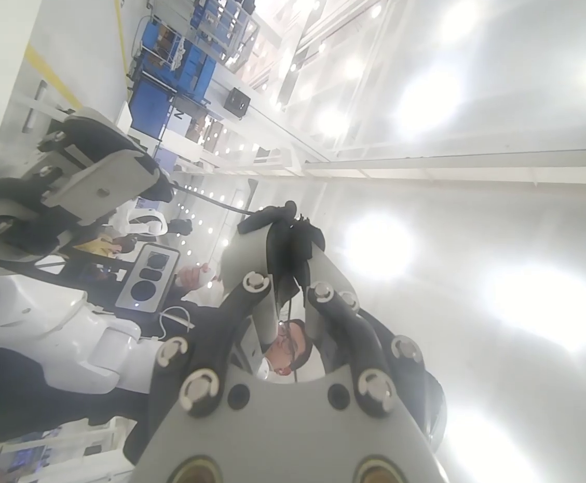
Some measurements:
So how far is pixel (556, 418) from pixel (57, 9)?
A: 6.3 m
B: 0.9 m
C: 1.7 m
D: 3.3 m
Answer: A
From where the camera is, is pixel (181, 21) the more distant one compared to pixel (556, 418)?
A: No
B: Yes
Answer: B
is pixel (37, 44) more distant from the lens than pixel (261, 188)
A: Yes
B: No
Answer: B
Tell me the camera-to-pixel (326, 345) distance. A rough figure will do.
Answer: 0.1 m
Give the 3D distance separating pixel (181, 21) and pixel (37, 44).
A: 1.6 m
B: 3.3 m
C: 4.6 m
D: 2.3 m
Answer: B
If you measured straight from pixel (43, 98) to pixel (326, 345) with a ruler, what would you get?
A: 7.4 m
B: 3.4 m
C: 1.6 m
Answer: B
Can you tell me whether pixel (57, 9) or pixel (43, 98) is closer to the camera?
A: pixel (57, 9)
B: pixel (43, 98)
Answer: A
